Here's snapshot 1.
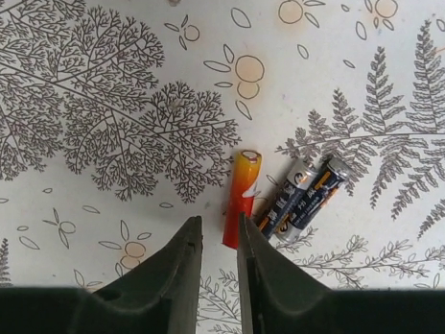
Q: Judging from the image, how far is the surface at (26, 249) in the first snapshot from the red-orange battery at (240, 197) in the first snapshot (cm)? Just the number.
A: 10.2
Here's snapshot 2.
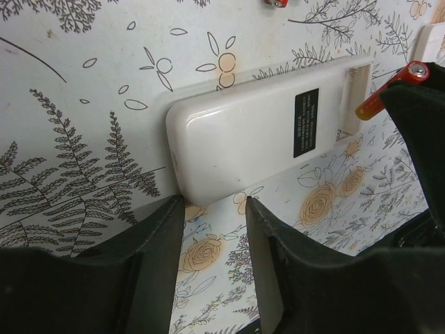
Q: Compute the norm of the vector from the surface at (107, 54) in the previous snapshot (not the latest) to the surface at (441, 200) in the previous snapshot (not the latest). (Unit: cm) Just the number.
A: 15.4
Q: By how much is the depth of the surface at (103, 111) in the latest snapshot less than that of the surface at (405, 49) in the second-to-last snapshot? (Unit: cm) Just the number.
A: 2.7
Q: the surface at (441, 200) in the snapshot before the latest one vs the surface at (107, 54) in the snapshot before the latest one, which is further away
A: surface at (441, 200) in the snapshot before the latest one
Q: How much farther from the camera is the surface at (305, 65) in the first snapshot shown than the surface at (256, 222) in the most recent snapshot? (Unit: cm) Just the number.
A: 3.5
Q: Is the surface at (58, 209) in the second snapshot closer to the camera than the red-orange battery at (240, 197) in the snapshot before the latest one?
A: yep
